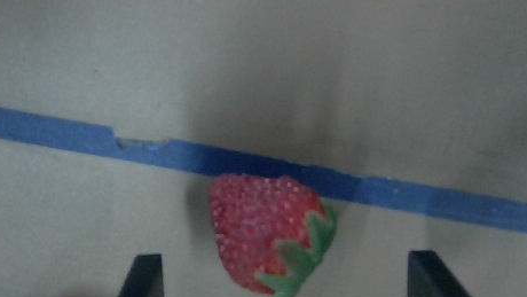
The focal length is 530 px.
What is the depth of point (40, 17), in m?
0.142
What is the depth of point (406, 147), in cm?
15.0
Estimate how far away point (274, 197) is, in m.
0.136
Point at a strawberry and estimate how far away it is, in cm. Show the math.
Location: (273, 226)
Opposite edges: (208, 188), (316, 266)
Apparent span = sqrt((316 - 208)**2 + (266 - 188)**2) = 133 px
Physical span ~ 3.6 cm
Distance from the camera = focal length * physical span / apparent span = 530 * 3.6 / 133 = 14.3 cm
